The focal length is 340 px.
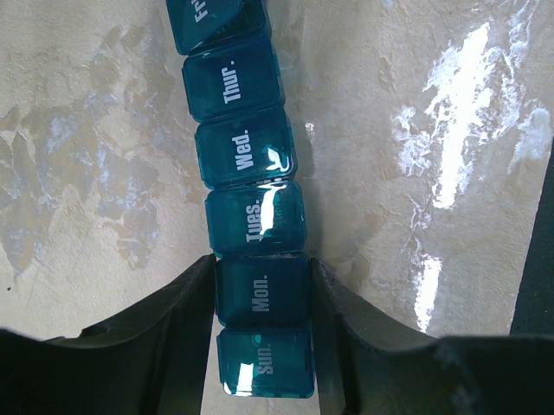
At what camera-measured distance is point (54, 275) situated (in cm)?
19.9

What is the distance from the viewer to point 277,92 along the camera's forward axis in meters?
0.128

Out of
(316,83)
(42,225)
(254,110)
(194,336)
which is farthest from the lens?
(42,225)

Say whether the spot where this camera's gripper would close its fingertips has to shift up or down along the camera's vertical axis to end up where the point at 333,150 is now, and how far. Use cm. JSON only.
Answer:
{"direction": "up", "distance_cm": 5.1}

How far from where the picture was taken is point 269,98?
12.8cm

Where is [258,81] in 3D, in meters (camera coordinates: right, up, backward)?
(-0.009, 0.049, -0.129)

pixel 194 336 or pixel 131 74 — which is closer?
pixel 194 336

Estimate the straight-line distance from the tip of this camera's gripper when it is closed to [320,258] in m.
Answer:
0.029

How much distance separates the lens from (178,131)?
6.68 inches

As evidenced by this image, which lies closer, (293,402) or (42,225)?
(293,402)

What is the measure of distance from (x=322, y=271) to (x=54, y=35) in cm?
19.0

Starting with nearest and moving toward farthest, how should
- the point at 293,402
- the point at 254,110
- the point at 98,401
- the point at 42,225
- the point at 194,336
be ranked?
the point at 98,401
the point at 194,336
the point at 254,110
the point at 293,402
the point at 42,225

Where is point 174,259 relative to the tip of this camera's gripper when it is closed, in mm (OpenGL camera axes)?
(-49, -2, -30)

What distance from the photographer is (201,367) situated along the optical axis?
11.3 centimetres

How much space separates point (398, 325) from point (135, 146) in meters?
0.155

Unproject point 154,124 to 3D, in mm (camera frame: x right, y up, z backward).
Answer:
(-66, 44, -172)

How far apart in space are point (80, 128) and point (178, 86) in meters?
0.064

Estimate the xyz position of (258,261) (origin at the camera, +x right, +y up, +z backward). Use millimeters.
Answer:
(-10, -20, -134)

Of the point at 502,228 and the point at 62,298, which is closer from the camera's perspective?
the point at 502,228

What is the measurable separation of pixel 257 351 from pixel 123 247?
0.324 feet

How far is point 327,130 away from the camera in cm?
15.2

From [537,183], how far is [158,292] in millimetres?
148

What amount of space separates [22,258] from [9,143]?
0.227 ft

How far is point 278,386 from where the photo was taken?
0.135m

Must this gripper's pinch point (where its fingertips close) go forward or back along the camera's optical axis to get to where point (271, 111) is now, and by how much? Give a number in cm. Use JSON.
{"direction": "back", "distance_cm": 1.8}

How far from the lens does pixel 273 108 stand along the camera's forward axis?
0.130 m

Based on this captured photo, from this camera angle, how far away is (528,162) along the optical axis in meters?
0.135
